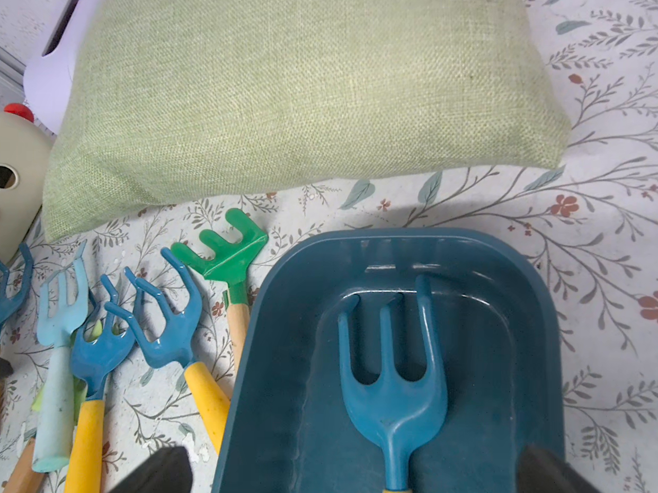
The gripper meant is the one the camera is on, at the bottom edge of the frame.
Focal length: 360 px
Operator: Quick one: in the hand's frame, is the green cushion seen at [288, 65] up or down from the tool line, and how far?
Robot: You'd move 9.4 centimeters up.
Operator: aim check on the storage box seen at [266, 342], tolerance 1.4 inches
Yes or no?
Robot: no
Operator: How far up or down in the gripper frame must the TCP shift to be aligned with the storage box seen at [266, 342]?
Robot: You'd move 5.0 centimeters down.
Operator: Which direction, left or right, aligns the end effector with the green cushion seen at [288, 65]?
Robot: Left!
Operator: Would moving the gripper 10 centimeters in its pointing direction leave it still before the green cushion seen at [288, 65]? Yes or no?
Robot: yes
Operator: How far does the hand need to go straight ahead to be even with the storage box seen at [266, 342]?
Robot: 11.5 centimeters from the fingertips.
